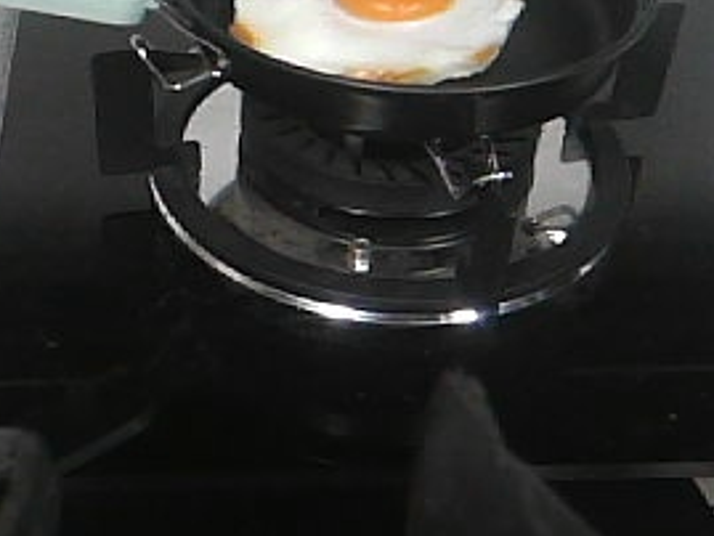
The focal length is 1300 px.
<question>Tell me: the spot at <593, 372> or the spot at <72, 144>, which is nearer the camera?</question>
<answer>The spot at <593, 372>.</answer>
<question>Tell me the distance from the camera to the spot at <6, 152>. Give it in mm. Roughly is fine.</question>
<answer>About 485 mm from the camera.</answer>
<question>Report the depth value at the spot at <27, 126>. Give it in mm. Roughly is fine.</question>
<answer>That's 500 mm.</answer>
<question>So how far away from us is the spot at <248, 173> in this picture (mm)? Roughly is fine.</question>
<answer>It's roughly 461 mm from the lens.</answer>
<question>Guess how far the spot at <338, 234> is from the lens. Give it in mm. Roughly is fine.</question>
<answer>Somewhere near 443 mm.</answer>
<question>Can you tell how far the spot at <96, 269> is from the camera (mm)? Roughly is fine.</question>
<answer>About 440 mm from the camera.</answer>
